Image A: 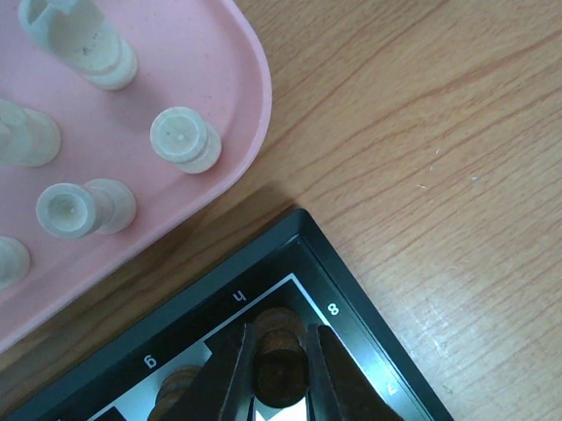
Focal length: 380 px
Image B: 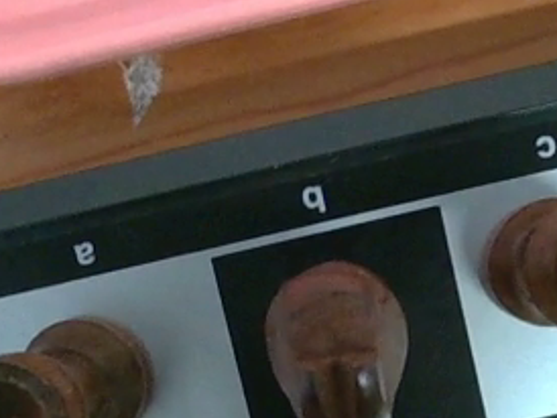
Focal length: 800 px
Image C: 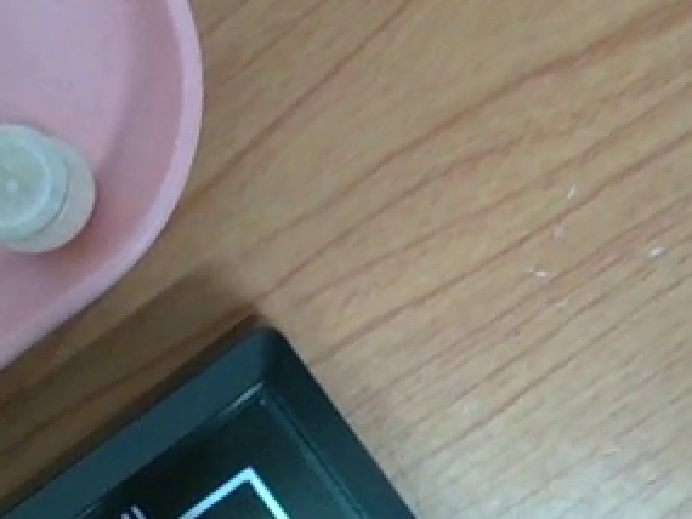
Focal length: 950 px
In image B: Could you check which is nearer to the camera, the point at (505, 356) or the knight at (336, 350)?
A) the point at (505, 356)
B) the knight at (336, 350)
B
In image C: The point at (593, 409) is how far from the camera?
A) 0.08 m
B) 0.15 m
B
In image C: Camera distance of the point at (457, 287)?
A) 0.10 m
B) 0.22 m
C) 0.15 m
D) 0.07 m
C
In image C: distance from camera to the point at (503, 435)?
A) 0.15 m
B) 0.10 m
A
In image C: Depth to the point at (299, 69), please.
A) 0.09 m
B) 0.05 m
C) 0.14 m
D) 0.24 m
C
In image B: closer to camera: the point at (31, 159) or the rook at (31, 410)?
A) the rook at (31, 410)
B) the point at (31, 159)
A
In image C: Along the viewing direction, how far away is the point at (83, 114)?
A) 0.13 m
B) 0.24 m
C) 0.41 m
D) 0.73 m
A
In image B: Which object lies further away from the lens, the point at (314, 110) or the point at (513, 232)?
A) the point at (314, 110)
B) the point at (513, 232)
A
